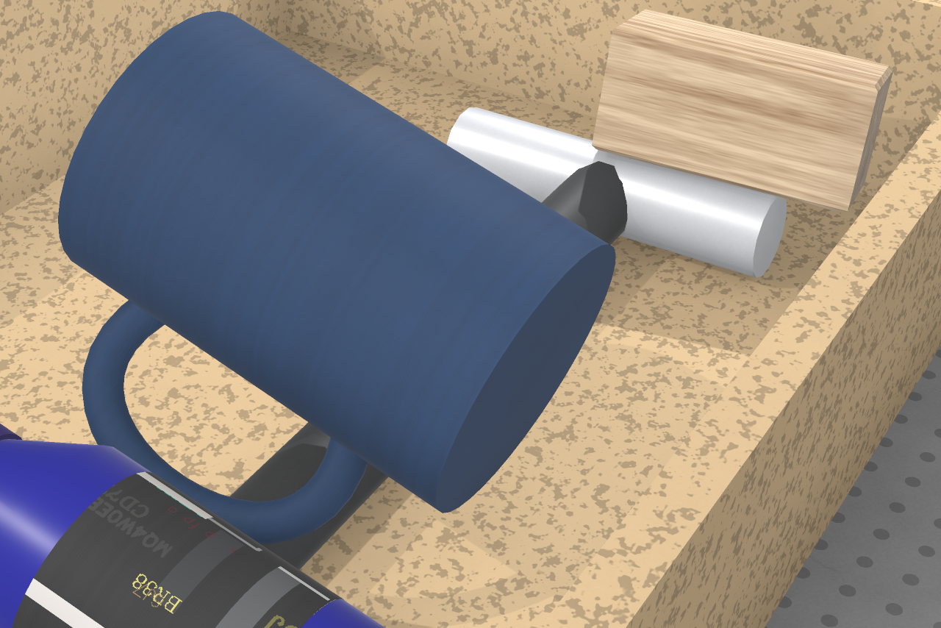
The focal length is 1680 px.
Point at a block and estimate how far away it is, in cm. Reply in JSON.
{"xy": [741, 108], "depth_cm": 50.9}
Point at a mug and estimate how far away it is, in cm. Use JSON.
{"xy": [320, 270], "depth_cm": 35.6}
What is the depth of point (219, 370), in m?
0.485
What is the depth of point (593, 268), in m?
0.373
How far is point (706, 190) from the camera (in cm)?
52.0
